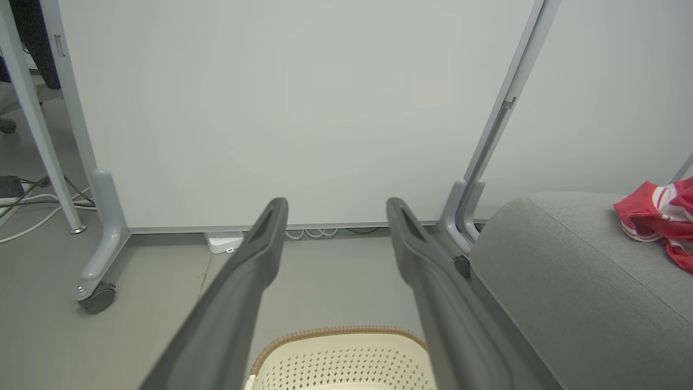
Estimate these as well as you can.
The spot at column 181, row 96 is at a depth of 535 mm.
Comparing the spot at column 461, row 138 with the spot at column 620, row 273, the object at greater depth is the spot at column 461, row 138.
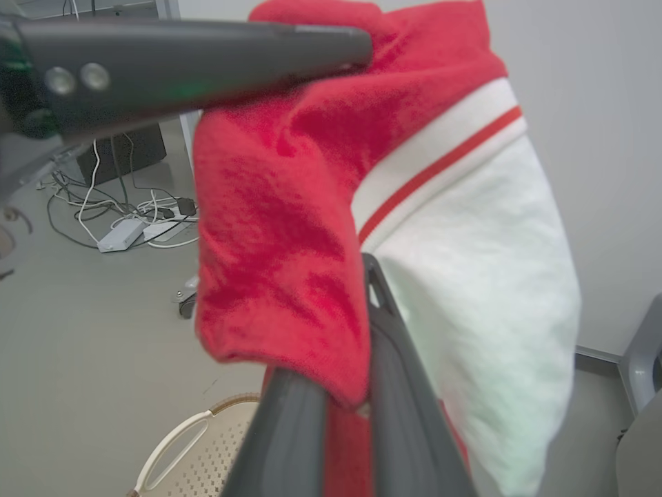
The spot at column 202, row 36 is at a depth of 72 mm.
Comparing the spot at column 422, row 35 with the spot at column 563, row 204, the object at greater depth is the spot at column 563, row 204.
